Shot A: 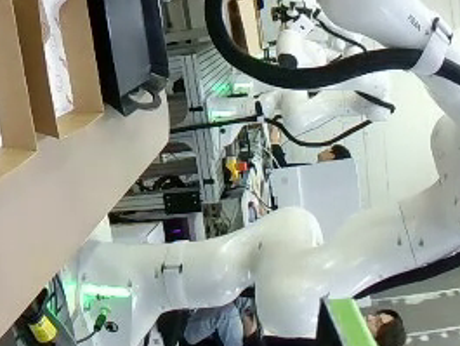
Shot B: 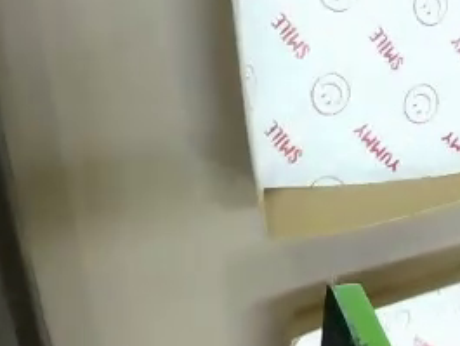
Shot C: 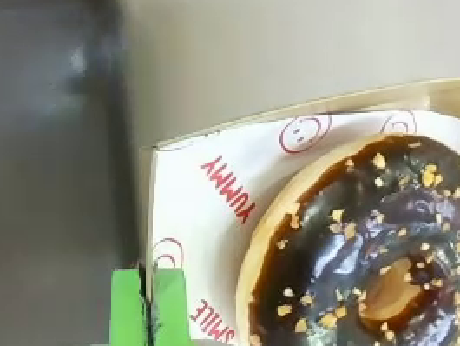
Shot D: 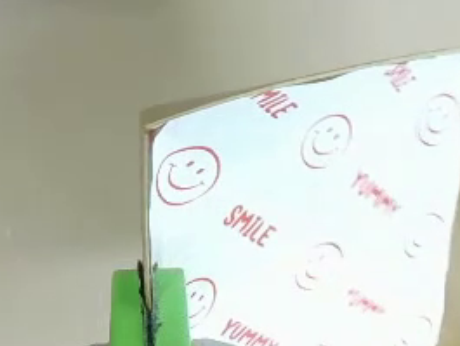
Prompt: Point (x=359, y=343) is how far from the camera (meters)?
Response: 0.21 m

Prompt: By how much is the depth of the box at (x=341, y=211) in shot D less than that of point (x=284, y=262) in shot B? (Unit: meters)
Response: 0.10 m

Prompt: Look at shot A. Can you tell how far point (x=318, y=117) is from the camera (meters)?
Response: 2.57 m

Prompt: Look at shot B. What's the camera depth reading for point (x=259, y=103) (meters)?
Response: 0.26 m

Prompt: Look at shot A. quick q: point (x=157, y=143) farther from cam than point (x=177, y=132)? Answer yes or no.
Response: No

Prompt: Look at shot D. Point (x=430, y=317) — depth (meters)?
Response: 0.22 m

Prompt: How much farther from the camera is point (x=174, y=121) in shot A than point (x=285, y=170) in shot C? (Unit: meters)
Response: 2.40 m

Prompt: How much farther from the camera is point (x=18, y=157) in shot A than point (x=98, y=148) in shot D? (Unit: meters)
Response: 0.17 m

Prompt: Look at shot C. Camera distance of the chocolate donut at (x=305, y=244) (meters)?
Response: 0.16 m

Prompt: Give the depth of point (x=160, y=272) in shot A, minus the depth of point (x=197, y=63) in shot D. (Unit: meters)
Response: 0.66 m

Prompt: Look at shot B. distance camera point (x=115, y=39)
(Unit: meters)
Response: 0.24 m

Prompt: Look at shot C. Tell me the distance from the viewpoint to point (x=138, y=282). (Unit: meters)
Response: 0.14 m

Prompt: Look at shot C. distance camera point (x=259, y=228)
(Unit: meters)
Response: 0.17 m

